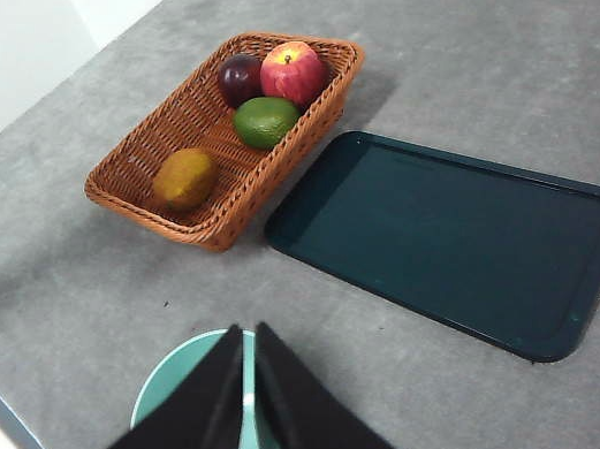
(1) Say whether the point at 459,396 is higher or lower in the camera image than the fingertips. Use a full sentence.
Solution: The point at 459,396 is lower in the camera image.
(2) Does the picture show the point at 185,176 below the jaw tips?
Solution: No.
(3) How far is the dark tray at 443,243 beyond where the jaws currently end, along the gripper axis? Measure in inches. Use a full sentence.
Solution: The remaining forward travel before the fingers are even with the dark tray at 443,243 is 11.4 in.
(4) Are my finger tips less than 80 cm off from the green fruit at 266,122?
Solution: Yes
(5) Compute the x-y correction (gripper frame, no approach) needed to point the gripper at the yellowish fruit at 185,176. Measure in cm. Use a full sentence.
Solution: To line the gripper up with the yellowish fruit at 185,176 in its own frame, it should move 6.0 cm left and 7.6 cm down.
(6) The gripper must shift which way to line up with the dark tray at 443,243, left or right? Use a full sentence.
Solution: Horizontally, the dark tray at 443,243 is offset from the gripper to the right.
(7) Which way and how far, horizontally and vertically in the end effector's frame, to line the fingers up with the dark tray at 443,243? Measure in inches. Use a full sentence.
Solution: Aligning the claw with the dark tray at 443,243 in the tool frame takes 6.4 in right and 4.1 in down.
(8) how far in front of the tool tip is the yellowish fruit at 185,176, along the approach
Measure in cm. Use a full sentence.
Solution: For the fingertips to be even with the yellowish fruit at 185,176, the arm must advance 38.6 cm.
